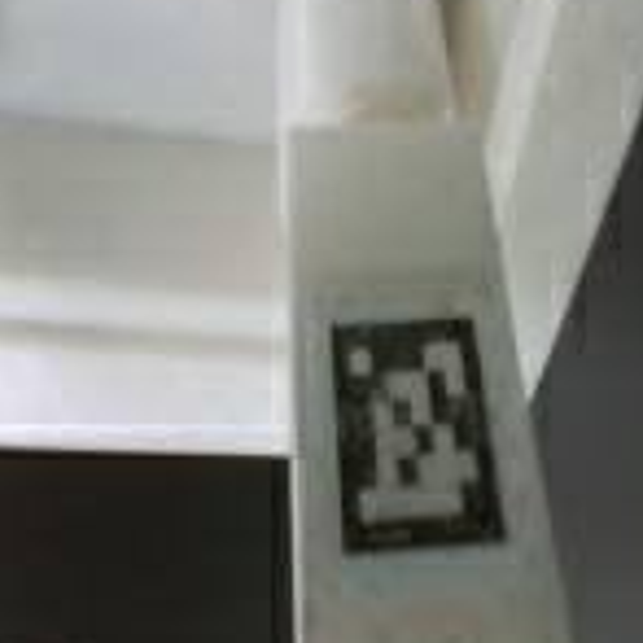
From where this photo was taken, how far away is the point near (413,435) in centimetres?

Around 9.0 cm.

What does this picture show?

It is a blurry close-up of a pale bar-shaped piece with a black and white square-patterned marker on it, among white panels and dark areas.

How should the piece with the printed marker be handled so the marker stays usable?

Hold it by its bare sides and avoid rubbing, scratching or covering the printed marker.

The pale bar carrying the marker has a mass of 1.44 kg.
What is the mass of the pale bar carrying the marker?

1.44 kg

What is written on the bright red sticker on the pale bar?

The sticker isn't red; it is a black and white marker with a blocky pattern.

